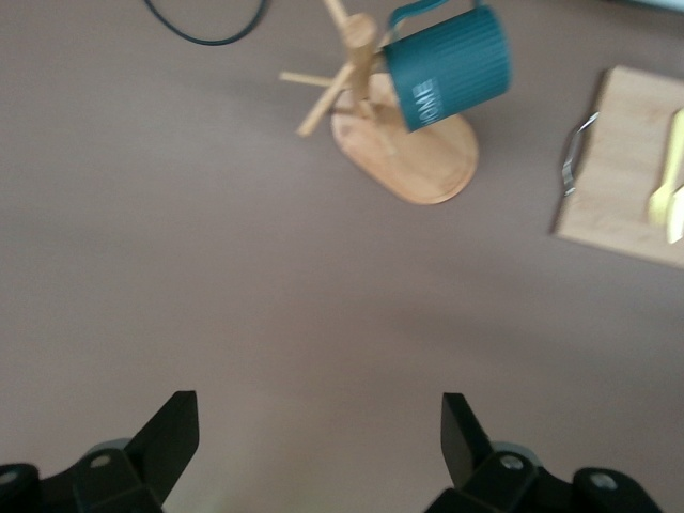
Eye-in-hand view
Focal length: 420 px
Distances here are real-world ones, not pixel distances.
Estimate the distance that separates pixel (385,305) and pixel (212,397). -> 0.320m
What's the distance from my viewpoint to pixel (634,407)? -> 0.651m
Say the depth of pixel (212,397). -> 0.673m
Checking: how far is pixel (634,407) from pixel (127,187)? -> 0.861m
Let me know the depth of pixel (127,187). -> 0.625m
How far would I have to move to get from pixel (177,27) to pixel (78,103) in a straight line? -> 0.187m
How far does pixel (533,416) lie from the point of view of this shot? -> 0.659m
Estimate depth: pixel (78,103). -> 0.608m
